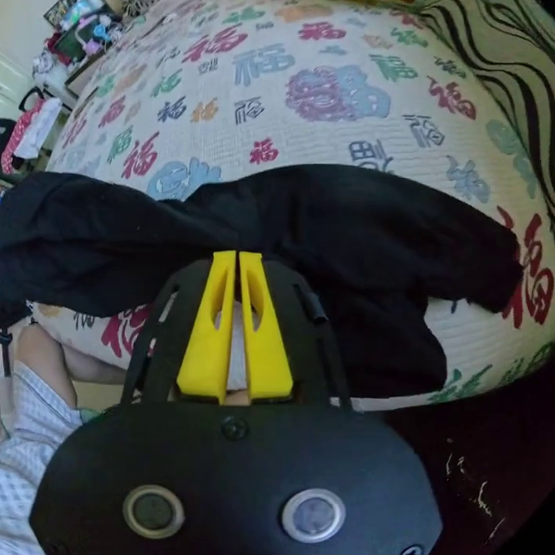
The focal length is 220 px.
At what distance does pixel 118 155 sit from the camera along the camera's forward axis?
479 millimetres

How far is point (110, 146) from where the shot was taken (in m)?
0.500

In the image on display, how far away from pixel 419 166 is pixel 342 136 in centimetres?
15.0

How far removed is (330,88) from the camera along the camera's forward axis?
371 millimetres

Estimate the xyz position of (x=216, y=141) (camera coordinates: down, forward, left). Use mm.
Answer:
(-287, 399, 119)

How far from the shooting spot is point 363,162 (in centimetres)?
34.1

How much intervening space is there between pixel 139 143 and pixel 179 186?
0.259 m

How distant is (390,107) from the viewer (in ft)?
1.136

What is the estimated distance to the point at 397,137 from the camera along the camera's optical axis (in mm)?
337

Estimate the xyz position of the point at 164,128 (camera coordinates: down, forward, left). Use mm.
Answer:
(-391, 443, 282)

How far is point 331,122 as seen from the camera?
35.9 cm

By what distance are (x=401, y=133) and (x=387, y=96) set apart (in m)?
0.114

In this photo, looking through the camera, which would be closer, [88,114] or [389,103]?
[389,103]

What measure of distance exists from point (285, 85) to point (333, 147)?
0.217 metres

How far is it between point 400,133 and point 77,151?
1.111m

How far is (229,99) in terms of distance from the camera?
412 millimetres

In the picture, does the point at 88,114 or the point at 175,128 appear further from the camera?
the point at 88,114

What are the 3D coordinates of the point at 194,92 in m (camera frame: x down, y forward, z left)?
(-0.509, 0.444, 0.207)

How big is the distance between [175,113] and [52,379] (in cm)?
86.2

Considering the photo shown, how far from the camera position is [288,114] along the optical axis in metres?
0.377
